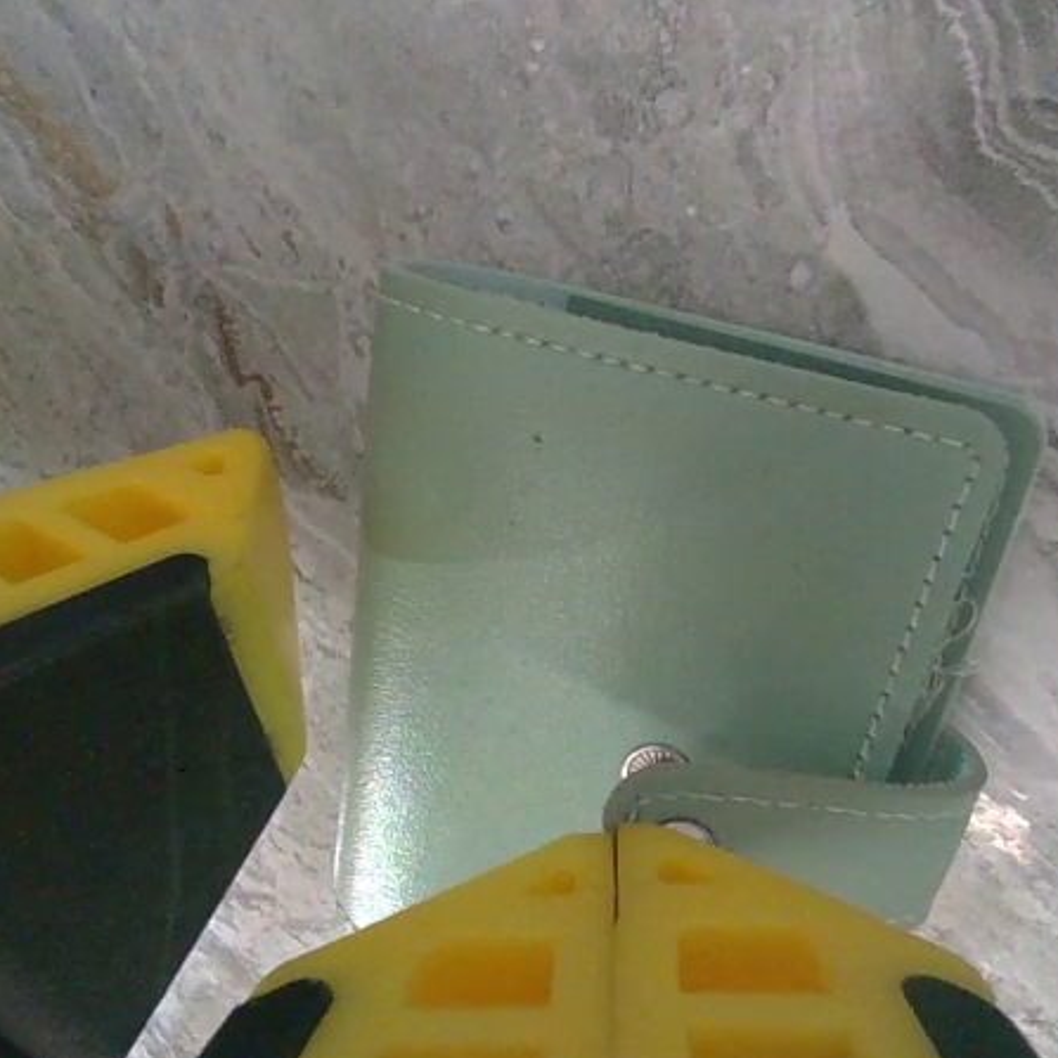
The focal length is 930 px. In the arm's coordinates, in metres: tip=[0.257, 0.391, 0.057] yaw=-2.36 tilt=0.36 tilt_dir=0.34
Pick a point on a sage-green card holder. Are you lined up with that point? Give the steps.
Sage-green card holder: pixel (647, 550)
Going straight down, the gripper lands at: (673, 759)
Gap right in the image ≈ -0.003 m
Gap up in the image ≈ 0.027 m
Image right, in the arm's axes = (cos(yaw), sin(yaw)) = (cos(-2.36), sin(-2.36)) = (-0.710, -0.704)
Image up, in the arm's axes = (-sin(yaw), cos(yaw)) = (0.704, -0.710)
Move = gap right × image right + gap up × image up = -0.003 × (-0.710, -0.704) + 0.027 × (0.704, -0.710) = (0.021, -0.017) m
New position = tip + move = (0.257, 0.391) + (0.021, -0.017) = (0.278, 0.374) m
Length of the move = √(0.021² + (-0.017)²) = 0.027 m
Lined up (within 0.02 m)? 0.027 ≥ 0.02, so no
